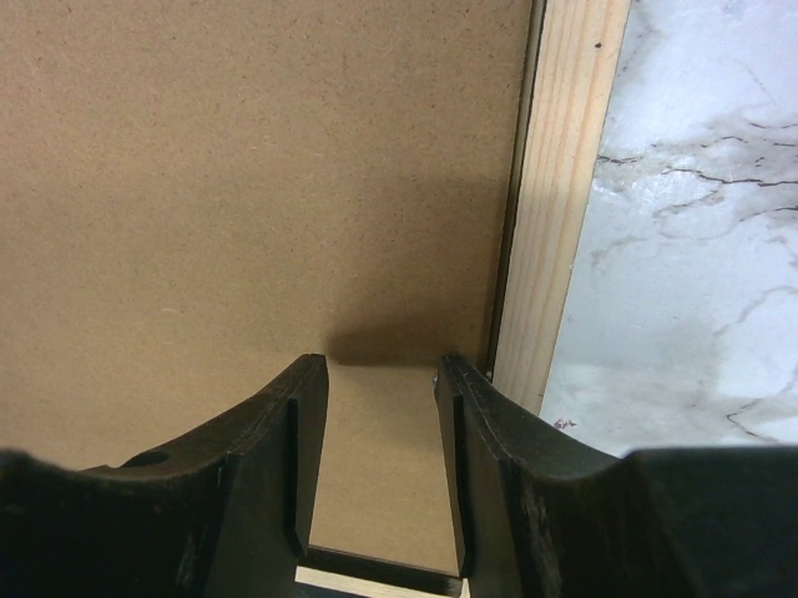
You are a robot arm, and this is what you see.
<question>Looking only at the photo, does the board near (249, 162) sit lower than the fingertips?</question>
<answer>No</answer>
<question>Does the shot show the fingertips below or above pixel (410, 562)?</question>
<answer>Above</answer>
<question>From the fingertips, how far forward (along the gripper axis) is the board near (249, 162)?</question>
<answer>Approximately 1.3 in</answer>
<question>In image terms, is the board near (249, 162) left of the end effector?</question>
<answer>Yes</answer>
